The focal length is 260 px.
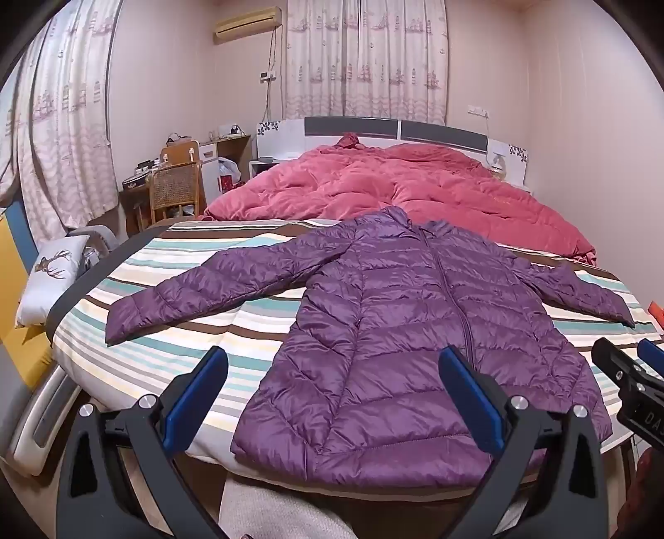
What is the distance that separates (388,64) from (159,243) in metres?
2.515

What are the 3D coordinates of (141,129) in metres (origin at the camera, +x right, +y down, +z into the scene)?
(-1.628, -1.285, 1.457)

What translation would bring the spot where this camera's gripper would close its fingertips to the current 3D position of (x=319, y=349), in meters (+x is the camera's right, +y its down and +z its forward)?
(-0.012, 0.047, 0.157)

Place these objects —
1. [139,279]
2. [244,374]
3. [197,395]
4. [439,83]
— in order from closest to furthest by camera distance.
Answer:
1. [197,395]
2. [244,374]
3. [139,279]
4. [439,83]

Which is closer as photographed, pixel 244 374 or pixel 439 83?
pixel 244 374

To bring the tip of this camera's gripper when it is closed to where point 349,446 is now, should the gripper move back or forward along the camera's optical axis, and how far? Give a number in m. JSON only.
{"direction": "forward", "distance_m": 0.055}

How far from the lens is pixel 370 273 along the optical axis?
419 millimetres

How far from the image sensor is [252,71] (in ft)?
6.571

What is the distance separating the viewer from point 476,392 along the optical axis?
70 millimetres

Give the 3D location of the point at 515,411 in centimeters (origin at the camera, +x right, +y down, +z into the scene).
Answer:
(5.5, 3.9, 5.3)

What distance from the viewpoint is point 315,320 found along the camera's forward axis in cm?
32.0

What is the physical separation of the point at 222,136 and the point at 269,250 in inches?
105.38

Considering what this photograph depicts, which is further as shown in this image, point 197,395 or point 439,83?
point 439,83

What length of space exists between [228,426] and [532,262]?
726 millimetres

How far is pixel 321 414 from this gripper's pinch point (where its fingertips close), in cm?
11.9

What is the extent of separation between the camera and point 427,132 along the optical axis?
6.710 ft

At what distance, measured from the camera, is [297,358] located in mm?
273

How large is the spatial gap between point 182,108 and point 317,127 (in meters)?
1.441

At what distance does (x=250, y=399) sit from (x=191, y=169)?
1.537 m

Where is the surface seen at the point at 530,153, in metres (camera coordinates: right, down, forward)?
(2.134, -1.340, 1.835)

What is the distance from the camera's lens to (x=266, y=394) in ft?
0.733

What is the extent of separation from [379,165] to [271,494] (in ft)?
5.336

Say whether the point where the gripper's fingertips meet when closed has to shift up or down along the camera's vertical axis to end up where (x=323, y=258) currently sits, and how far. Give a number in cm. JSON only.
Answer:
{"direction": "up", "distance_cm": 6.9}

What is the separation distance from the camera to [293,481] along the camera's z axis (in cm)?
18.4

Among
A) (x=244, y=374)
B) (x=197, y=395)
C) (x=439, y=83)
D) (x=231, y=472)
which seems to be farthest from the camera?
(x=439, y=83)

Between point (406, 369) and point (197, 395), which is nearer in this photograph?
point (197, 395)

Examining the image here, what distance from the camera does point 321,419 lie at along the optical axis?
20.5 cm
